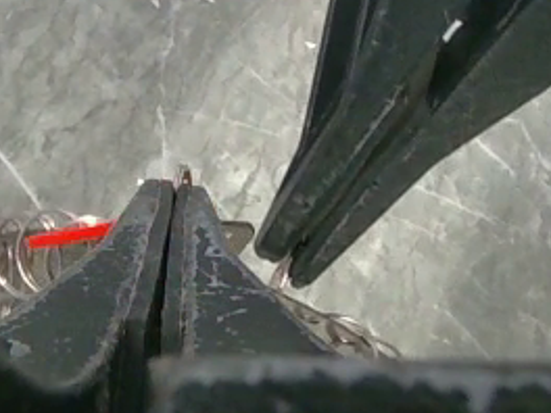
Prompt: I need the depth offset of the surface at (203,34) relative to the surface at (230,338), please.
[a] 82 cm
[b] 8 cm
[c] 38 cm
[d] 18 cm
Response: c

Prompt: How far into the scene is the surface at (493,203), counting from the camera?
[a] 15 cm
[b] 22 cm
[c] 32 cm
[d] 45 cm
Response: d

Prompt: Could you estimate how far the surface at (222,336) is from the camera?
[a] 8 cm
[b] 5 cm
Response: a

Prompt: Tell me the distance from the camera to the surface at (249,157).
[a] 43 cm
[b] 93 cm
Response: a

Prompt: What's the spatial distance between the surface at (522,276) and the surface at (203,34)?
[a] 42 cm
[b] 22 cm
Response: b

